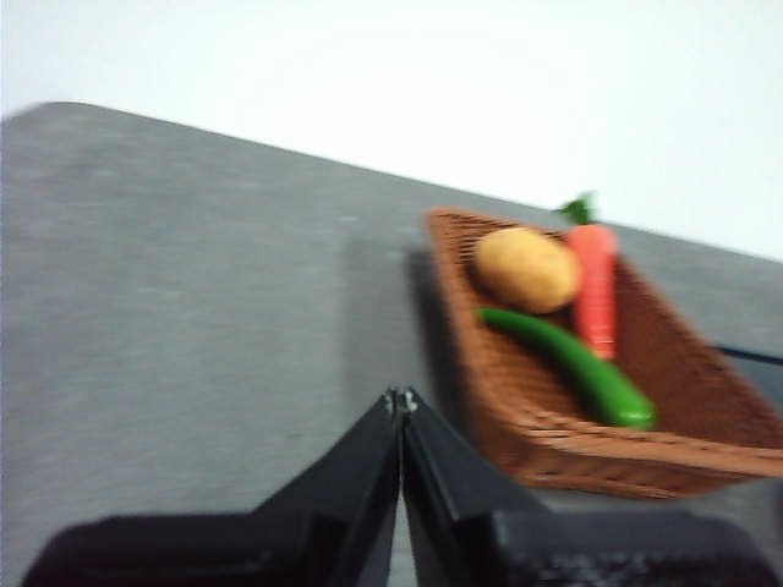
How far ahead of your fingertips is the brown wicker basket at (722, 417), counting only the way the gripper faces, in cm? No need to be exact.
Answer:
~18 cm
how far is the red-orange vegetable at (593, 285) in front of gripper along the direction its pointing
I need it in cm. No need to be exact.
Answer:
~32 cm
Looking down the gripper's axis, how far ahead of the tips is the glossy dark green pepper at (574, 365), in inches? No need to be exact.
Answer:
~9 in
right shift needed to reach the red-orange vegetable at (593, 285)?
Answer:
yes
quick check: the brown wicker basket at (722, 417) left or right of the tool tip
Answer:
right
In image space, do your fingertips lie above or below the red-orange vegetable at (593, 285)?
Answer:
below
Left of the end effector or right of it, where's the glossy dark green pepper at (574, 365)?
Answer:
right
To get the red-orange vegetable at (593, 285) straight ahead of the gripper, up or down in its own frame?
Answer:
down
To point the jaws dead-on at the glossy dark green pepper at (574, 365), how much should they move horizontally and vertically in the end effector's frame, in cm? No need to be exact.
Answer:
right by 12 cm, then down by 11 cm
